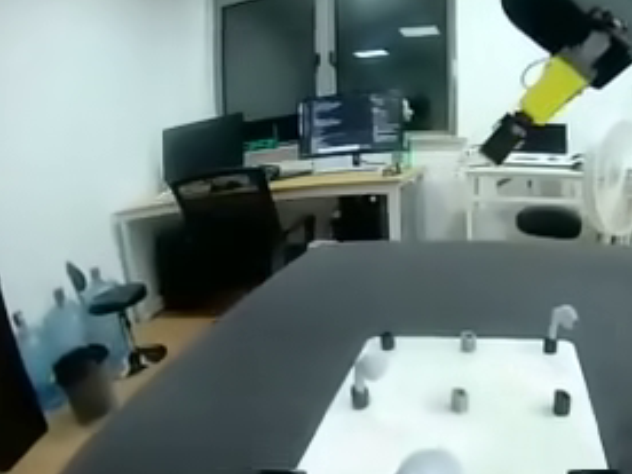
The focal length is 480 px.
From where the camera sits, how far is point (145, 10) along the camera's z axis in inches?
113.76

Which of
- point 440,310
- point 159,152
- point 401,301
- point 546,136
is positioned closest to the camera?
point 440,310

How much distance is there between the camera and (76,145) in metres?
2.52

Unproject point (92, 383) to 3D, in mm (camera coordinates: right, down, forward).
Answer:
(-983, 531, 1843)

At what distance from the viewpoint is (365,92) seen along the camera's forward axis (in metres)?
2.60

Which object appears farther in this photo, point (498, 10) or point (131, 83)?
point (131, 83)

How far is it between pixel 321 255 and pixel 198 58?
3.13m

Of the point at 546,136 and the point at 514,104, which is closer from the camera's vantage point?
the point at 546,136

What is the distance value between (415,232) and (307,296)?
2375mm

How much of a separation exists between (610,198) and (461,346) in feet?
3.30

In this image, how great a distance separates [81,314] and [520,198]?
7.613 ft

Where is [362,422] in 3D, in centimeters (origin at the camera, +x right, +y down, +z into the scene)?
(2.5, 10.4, 25.7)

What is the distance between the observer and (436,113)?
294.5 cm

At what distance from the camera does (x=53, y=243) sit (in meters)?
2.35

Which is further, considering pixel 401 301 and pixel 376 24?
pixel 376 24

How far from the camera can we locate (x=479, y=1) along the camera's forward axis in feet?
8.53

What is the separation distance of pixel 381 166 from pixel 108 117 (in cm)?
168.8

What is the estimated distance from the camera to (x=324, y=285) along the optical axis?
0.56m

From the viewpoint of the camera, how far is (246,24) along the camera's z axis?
3.30 metres

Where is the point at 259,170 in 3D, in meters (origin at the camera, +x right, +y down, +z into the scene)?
(-0.231, -0.271, 1.931)

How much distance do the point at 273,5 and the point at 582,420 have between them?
350.8 cm

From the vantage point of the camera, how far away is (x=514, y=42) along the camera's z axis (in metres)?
2.58

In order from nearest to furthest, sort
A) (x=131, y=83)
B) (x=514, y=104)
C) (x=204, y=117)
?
(x=514, y=104), (x=131, y=83), (x=204, y=117)
